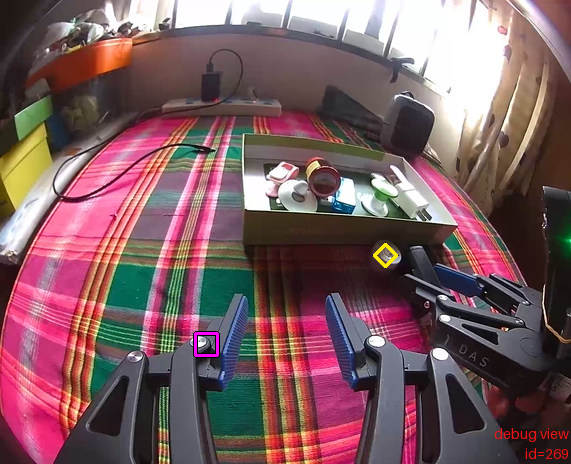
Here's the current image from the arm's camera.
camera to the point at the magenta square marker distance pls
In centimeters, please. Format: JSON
{"answer_cm": 7}
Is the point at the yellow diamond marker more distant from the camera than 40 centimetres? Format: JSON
{"answer": false}
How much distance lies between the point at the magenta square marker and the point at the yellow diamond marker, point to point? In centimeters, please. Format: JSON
{"answer_cm": 15}
